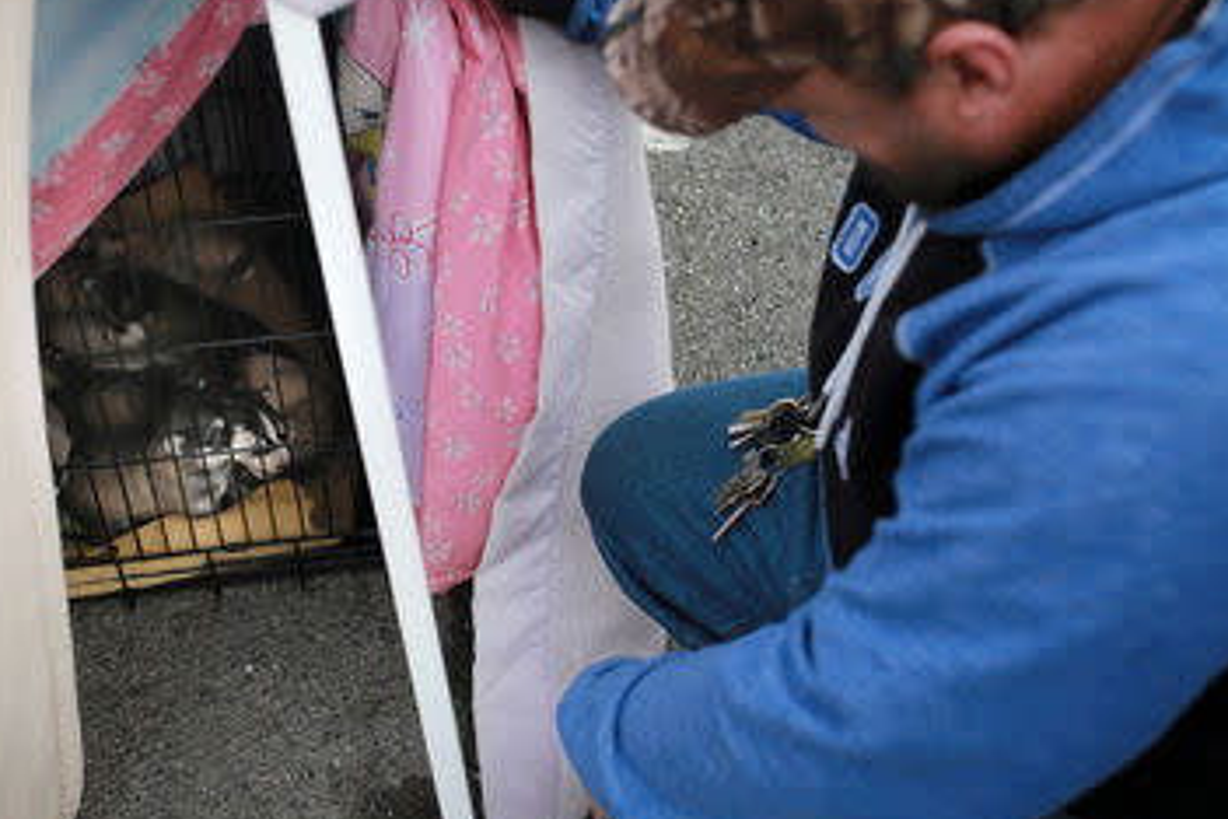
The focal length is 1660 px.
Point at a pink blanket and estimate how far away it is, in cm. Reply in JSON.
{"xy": [449, 246], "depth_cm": 161.4}
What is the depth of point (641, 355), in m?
1.804
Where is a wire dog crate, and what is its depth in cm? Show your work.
Pixel: (204, 365)
Opposite edges: (190, 575), (253, 29)
Span in the image = sqrt((253 - 190)^2 + (575 - 29)^2) = 550 px
Physical span ≈ 63.4 cm
Distance from the camera = focal length * physical span / span in the image = 1660 * 63.4 / 550 = 191.4 cm
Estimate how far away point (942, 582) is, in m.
1.134
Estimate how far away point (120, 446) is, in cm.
196.8
